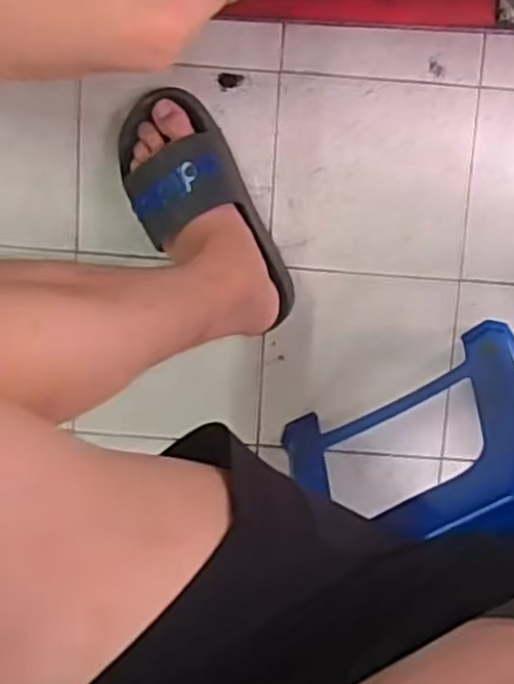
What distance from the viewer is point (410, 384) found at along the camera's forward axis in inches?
30.11

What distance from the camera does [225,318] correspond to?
0.643 metres

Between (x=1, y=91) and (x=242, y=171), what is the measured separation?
9.56 inches

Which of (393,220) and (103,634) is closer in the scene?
(103,634)

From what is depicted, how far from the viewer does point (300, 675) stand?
1.313 feet

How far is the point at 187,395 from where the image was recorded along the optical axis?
809 millimetres

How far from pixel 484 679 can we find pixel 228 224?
17.16 inches

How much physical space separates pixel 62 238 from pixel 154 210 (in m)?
0.128

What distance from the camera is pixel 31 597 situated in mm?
329

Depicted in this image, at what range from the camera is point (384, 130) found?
67.3cm

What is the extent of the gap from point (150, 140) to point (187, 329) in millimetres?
213

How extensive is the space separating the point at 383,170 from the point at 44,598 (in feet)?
1.632

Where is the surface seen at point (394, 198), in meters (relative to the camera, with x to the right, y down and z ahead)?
(0.140, -0.146, 0.699)

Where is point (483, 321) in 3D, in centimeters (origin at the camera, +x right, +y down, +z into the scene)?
(23.8, -2.2, 73.2)

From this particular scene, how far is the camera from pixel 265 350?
0.778 metres

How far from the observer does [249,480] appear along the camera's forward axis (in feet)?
1.468

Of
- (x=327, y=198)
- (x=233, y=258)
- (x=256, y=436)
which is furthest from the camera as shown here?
(x=256, y=436)

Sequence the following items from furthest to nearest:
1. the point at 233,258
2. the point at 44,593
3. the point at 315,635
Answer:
the point at 233,258
the point at 315,635
the point at 44,593

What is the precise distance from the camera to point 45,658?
0.341 meters

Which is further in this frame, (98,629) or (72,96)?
(72,96)

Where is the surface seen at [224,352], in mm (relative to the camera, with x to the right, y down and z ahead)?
(-32, 6, 788)

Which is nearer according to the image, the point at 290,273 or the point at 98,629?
the point at 98,629

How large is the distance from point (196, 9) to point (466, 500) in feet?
1.518
